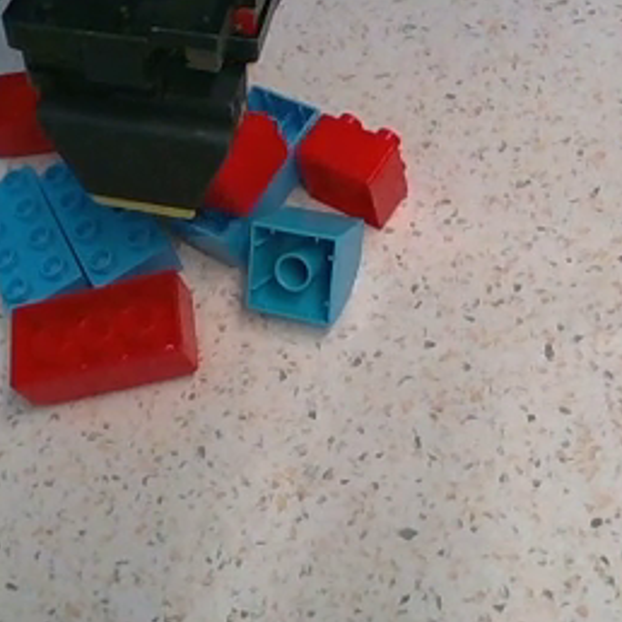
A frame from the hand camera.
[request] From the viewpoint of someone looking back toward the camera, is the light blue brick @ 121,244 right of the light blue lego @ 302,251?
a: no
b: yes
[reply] b
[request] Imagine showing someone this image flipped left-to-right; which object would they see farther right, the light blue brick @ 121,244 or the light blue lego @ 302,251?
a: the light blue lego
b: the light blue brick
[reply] b
